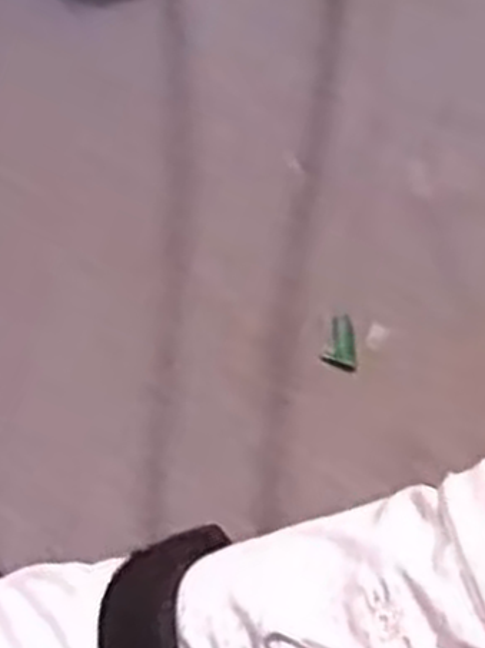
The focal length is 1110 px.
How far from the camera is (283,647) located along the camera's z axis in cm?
26.4

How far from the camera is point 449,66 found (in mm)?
389

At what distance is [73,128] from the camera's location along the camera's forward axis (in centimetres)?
39.0

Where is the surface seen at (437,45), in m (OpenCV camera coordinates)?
(0.071, -0.101, 0.391)

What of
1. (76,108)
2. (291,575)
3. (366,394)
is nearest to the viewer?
(291,575)

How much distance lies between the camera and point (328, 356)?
35.6 centimetres

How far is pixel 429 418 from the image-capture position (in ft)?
1.159

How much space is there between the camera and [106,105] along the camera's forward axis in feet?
1.287

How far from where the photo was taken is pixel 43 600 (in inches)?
11.66

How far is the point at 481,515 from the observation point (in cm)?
26.0

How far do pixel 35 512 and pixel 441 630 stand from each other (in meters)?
0.147

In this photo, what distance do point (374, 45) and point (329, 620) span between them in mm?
212

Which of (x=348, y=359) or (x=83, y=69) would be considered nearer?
(x=348, y=359)

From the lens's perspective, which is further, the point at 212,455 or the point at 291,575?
the point at 212,455

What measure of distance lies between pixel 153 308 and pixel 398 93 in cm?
11.4

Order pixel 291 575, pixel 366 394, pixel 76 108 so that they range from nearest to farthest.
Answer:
pixel 291 575, pixel 366 394, pixel 76 108

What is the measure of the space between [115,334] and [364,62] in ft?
0.426

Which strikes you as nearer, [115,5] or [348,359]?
[348,359]

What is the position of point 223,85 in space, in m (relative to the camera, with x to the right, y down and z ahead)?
(-0.007, -0.085, 0.391)

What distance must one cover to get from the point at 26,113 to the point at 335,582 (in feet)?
0.687

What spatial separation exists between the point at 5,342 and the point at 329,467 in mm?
112

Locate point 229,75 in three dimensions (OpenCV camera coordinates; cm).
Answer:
(-0.5, -8.9, 39.2)

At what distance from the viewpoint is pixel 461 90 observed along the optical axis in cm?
38.5
